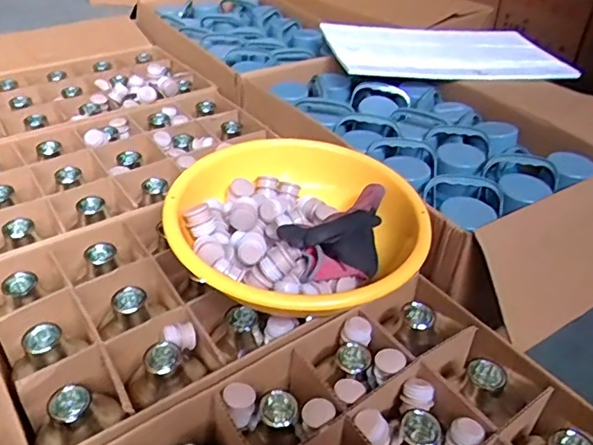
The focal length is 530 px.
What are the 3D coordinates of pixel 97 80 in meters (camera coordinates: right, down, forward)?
(-0.499, -0.356, 1.332)

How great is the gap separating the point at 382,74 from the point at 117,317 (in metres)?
0.799

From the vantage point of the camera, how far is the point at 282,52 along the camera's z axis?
128.4cm

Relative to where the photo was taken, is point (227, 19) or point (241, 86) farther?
point (227, 19)

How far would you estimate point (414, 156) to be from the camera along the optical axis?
0.993 m

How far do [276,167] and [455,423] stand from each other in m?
0.515

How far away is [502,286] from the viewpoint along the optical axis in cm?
100.1

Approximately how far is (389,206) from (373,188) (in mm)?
44

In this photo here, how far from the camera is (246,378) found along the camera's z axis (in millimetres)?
682

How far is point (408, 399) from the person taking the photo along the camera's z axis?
0.651m

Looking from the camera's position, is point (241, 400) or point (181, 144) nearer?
point (241, 400)

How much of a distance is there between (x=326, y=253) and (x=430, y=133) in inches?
17.84

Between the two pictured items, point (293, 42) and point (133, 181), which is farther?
point (293, 42)

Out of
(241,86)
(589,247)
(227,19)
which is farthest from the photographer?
(227,19)

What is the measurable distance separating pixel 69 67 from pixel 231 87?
1.508ft

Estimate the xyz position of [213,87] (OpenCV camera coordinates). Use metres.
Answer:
(-0.195, -0.315, 1.247)

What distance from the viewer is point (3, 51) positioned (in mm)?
1369

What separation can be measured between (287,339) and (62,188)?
530 millimetres

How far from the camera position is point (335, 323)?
72.0 cm

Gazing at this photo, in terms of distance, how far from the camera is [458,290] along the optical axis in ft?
2.709

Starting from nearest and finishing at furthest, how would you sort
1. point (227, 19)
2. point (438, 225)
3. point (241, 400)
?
point (241, 400)
point (438, 225)
point (227, 19)

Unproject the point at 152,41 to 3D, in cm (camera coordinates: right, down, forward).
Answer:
(-40.0, -50.2, 147.4)

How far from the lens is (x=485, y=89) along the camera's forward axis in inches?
48.82
